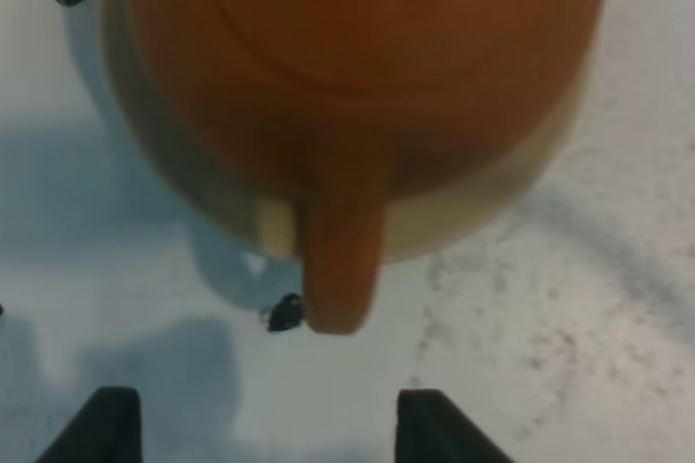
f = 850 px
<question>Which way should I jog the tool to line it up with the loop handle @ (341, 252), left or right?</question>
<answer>Right.</answer>
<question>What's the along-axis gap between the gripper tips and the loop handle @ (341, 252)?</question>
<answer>3.0 cm.</answer>
